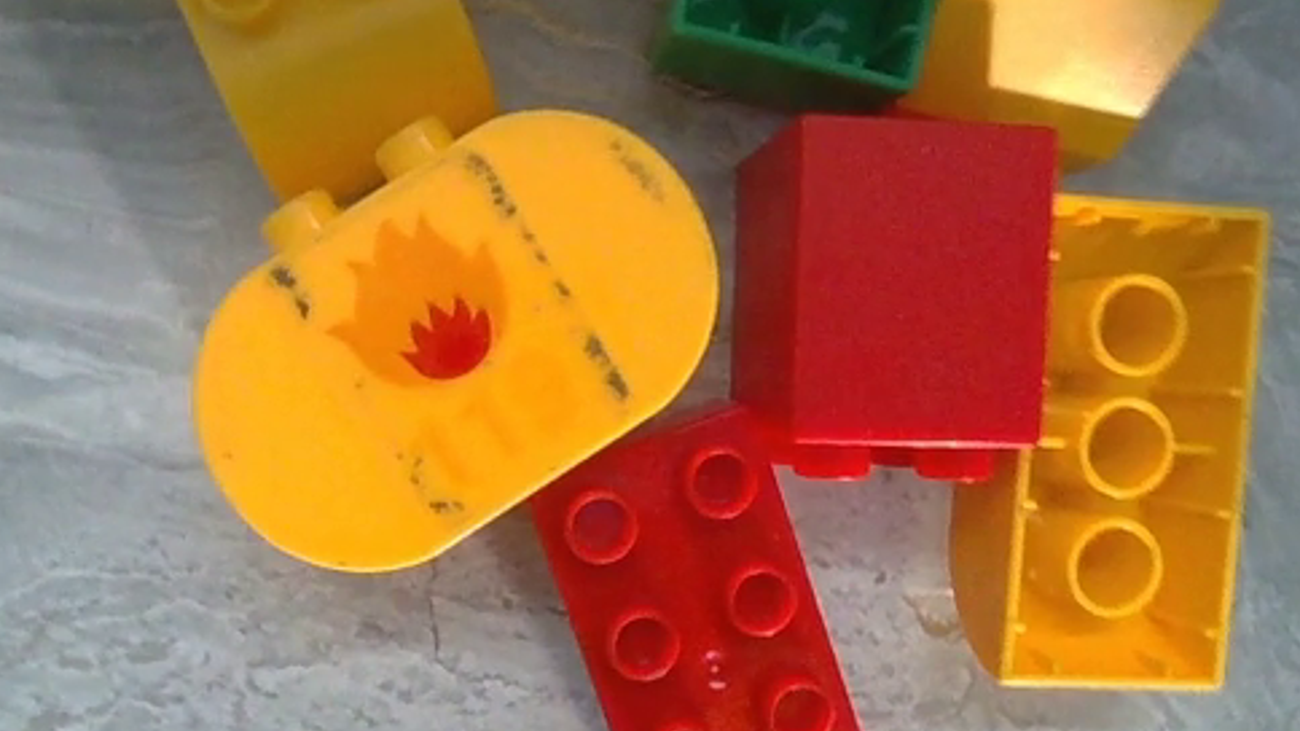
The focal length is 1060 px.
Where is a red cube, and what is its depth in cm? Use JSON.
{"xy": [898, 291], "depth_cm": 12.4}
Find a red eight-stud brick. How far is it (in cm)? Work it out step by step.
Position in the image: (710, 654)
Edge pixels: (600, 700), (822, 620)
Size in pixels = √((822 - 600)² + (700 - 620)²) = 236 px
Actual size ≈ 3.1 cm
Distance = focal length × actual size / size in pixels = 1060 × 3.1 / 236 = 13.9 cm
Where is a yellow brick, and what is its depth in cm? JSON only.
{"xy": [1116, 479], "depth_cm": 14.1}
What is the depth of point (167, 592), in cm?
15.0
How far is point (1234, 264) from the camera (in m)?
0.138
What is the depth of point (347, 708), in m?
0.154
